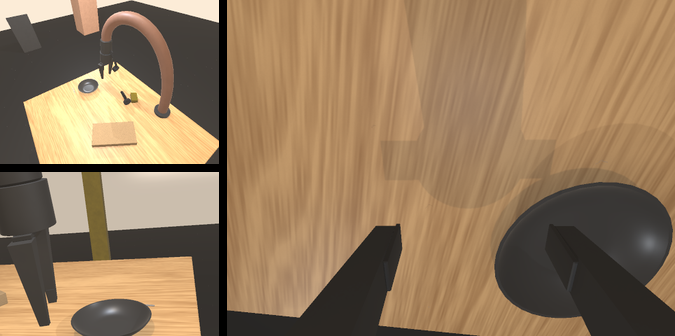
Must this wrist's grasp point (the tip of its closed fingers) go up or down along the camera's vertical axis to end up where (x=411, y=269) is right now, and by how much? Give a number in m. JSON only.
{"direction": "down", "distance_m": 0.068}

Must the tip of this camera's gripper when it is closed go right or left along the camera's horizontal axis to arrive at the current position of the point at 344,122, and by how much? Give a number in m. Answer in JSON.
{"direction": "left", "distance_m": 0.086}

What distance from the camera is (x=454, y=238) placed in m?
0.223

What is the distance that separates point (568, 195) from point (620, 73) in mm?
94

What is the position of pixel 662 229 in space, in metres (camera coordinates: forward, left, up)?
(0.196, -0.169, -0.049)

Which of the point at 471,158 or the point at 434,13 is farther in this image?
the point at 471,158

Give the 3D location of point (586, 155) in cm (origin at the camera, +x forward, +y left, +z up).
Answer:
(19.4, -10.7, 1.0)

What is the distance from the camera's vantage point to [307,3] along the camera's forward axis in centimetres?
14.6

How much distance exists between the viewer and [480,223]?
0.217 meters

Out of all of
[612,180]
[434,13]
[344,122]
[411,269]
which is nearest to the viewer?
[434,13]

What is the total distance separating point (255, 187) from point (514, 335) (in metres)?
0.303

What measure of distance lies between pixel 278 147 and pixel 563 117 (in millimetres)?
212

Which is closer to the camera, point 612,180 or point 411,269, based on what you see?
point 612,180

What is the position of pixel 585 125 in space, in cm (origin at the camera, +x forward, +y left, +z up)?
(18.4, -10.1, 3.2)

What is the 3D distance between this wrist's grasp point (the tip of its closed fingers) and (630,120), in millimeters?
161

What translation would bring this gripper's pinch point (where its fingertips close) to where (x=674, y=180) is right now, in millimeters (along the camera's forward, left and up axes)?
(103, -177, 18)

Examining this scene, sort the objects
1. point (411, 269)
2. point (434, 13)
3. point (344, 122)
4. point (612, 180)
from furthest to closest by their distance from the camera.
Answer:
point (411, 269) > point (612, 180) > point (344, 122) > point (434, 13)

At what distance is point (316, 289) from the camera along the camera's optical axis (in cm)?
24.2

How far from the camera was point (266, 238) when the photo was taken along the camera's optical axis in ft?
0.705

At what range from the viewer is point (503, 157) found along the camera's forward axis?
192 mm

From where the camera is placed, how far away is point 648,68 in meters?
0.169

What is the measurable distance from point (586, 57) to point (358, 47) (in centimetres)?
15.0

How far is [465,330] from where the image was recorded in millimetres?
277

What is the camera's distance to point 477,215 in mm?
213

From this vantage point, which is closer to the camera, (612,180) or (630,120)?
(630,120)

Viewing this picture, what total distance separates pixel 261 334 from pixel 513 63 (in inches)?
82.84

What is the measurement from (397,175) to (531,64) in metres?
0.126
